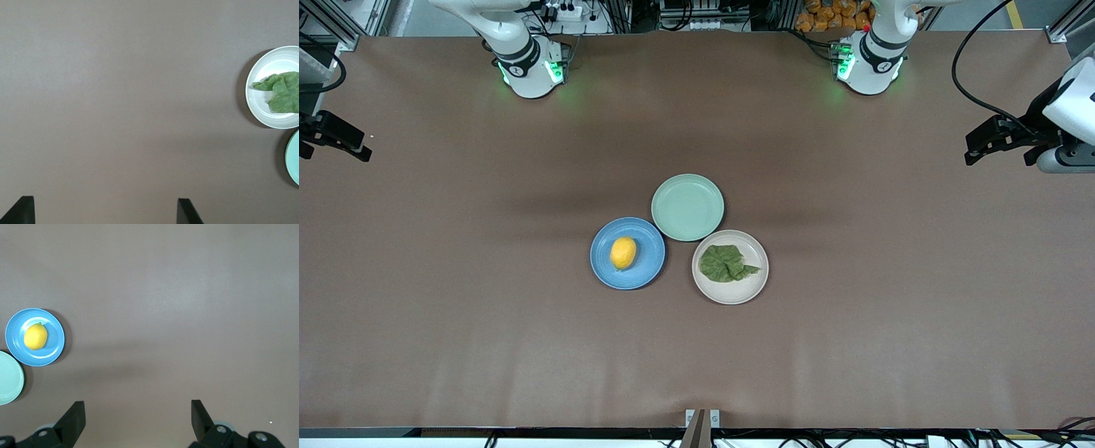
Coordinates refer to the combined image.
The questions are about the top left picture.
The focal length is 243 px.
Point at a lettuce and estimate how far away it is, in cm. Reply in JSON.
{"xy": [287, 90], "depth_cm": 58.4}
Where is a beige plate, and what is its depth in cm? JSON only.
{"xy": [269, 69], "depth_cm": 59.0}
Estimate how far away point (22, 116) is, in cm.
62.3
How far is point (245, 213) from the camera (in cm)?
65.4
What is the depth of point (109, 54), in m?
0.596
